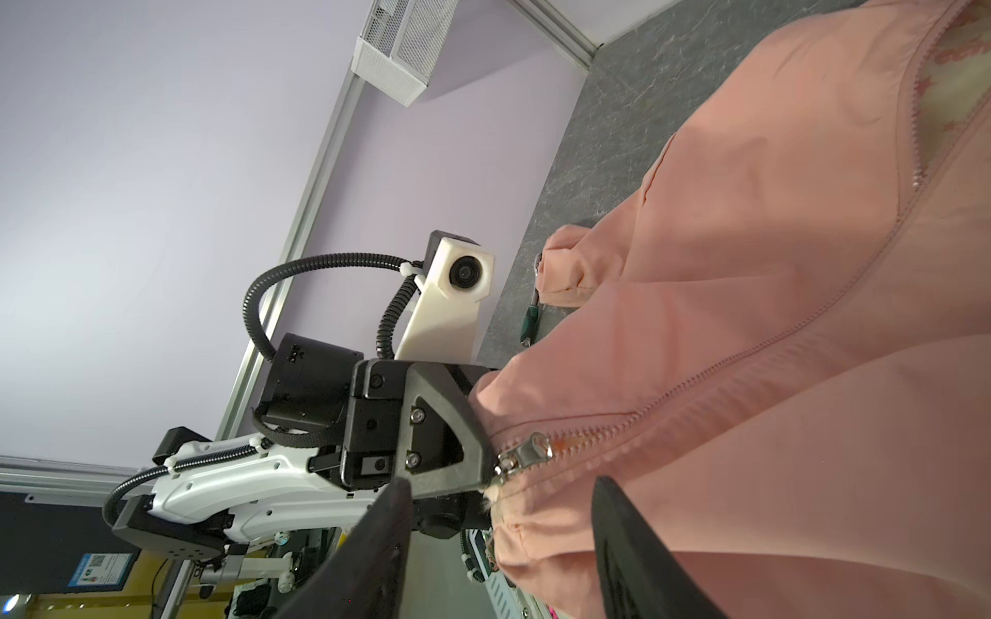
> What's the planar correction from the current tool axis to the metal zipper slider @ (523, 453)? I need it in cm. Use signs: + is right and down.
(+1.0, +2.5)
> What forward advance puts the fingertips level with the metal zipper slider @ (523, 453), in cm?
3.5
